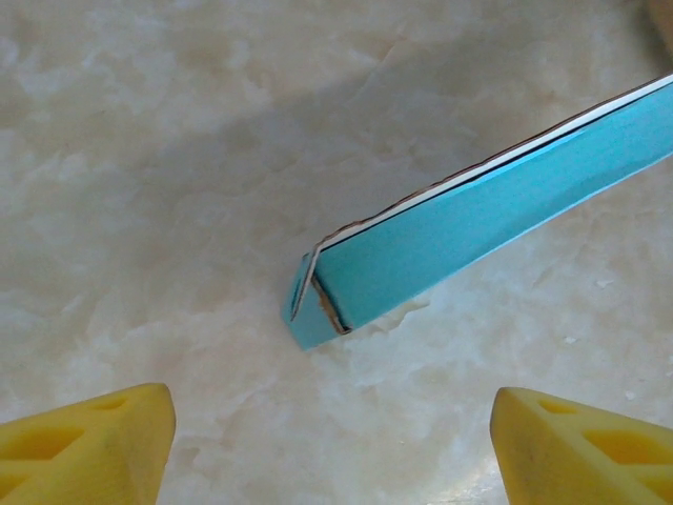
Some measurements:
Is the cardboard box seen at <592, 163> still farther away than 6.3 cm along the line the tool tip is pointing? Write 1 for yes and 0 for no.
1

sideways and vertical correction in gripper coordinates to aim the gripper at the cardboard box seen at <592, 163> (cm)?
9.7 right / 3.6 up

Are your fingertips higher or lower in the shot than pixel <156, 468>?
higher

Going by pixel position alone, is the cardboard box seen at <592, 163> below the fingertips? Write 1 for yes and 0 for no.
0

